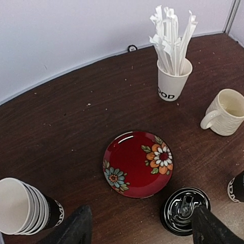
- Are the camera and the spot at 94,159 less than 9 inches apart?
A) No B) Yes
- A) No
- How far is the spot at 70,165 from where the picture was taken?
A) 24.2 inches B) 10.0 inches C) 15.5 inches
- C) 15.5 inches
- How far is the spot at 81,158 from me, looking through this camera?
A) 15.8 inches B) 23.5 inches
- A) 15.8 inches
- Depth-wise, how much farther is the spot at 242,67 than the spot at 162,105?
A) 4.5 inches B) 3.0 inches C) 6.8 inches D) 10.2 inches
- B) 3.0 inches
- Camera-to-spot at 10,167 range?
A) 56.9 inches B) 15.8 inches C) 108.0 inches D) 30.0 inches
- B) 15.8 inches
- Give me the depth of the spot at 129,210.
A) 9.2 inches B) 13.0 inches
- B) 13.0 inches
